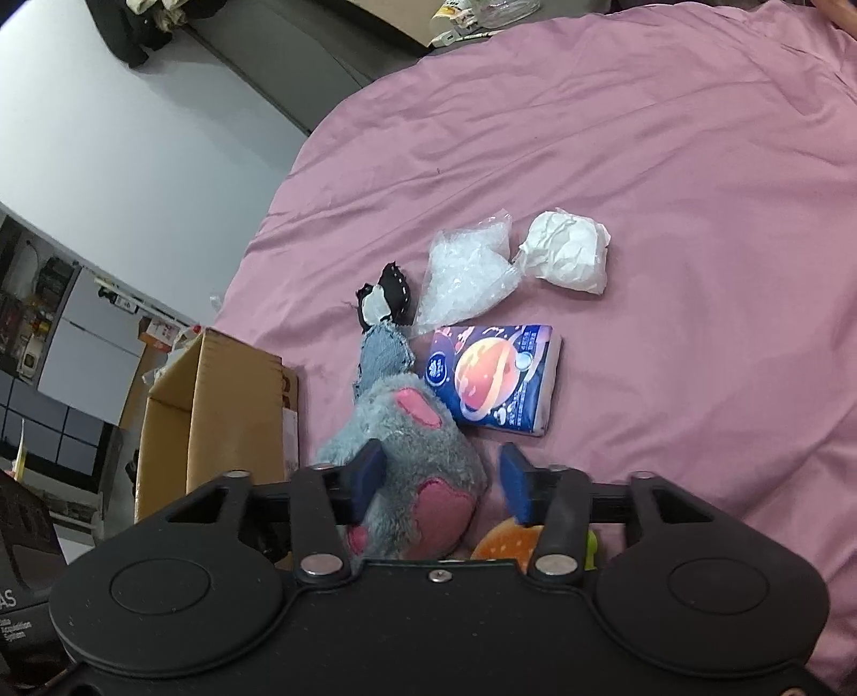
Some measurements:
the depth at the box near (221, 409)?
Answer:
9.9 inches
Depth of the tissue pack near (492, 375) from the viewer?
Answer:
7.6 inches
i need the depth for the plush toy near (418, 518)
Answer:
5.9 inches
